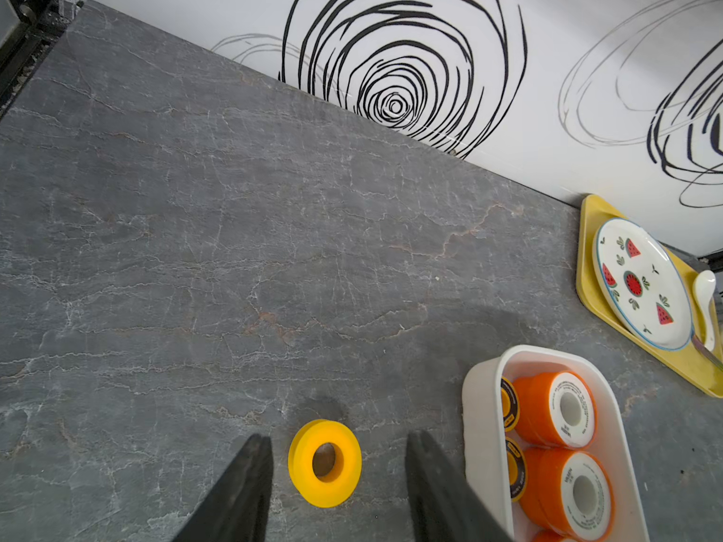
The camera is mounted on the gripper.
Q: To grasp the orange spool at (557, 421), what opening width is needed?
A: 3.2 inches
